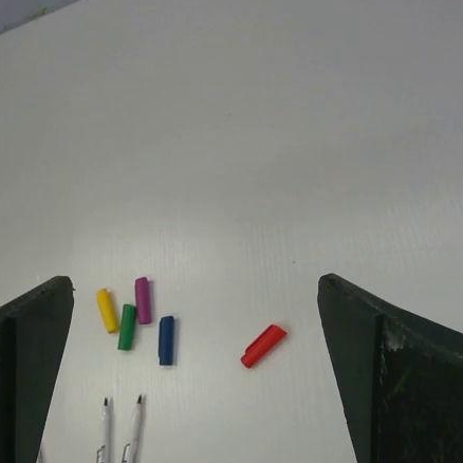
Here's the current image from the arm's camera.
Turning the picture a quarter turn clockwise, is the red cap located at column 273, row 334 then above or below the magenta cap located at column 142, row 291?
=> below
To find the red cap located at column 273, row 334 in the image after spotting the yellow cap located at column 104, row 301, should I look left or right?
=> right
If you push the magenta cap located at column 142, row 291 toward the centre of the photo, on which side of it are you, left or right?
=> left
